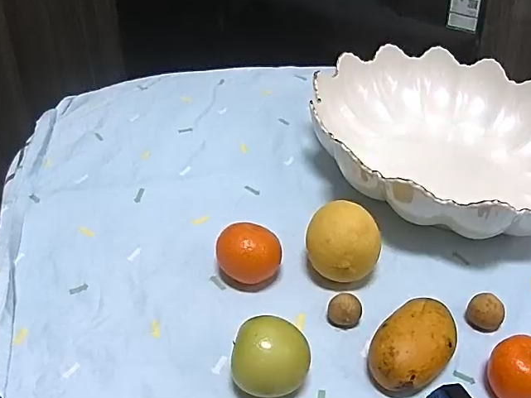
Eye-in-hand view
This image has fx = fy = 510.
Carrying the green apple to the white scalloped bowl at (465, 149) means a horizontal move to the right in the frame.
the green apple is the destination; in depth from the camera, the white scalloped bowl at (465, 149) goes closer
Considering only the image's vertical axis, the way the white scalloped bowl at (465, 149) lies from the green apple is up.
